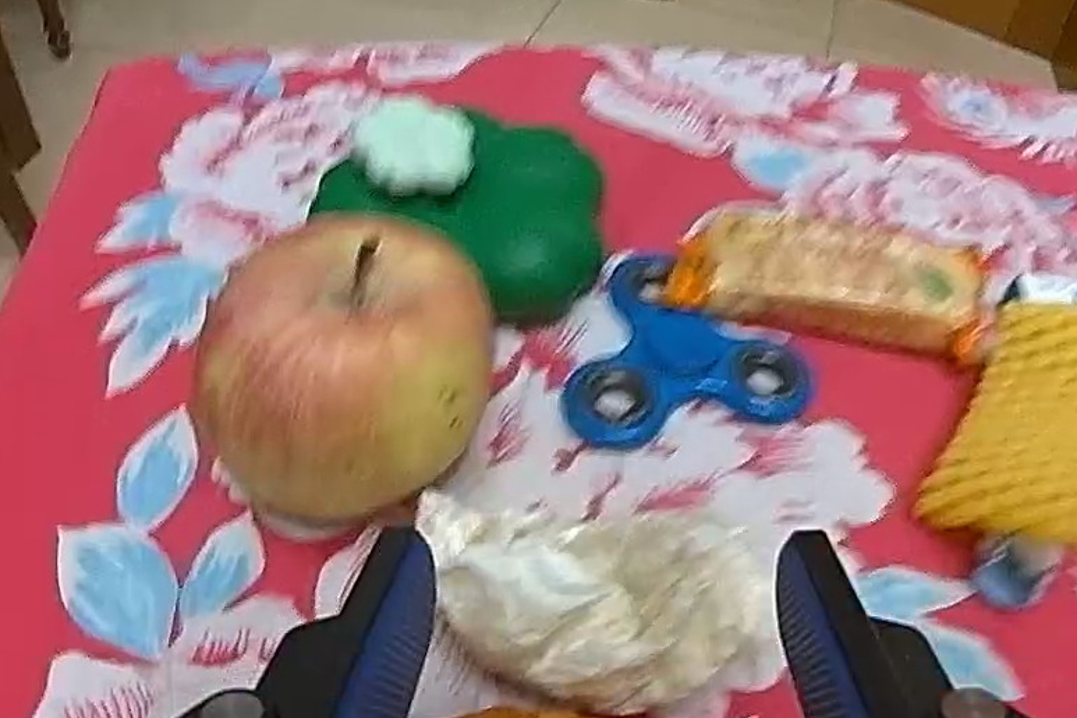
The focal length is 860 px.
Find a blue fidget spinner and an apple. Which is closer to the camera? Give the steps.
Blue fidget spinner: at (676, 359), depth ≈ 24.1 cm
Apple: at (343, 365), depth ≈ 17.0 cm
Compare the depths: 17.0 < 24.1
Closer to the camera: apple
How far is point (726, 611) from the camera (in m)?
0.168
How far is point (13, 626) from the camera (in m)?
0.175
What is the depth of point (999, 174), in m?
0.333
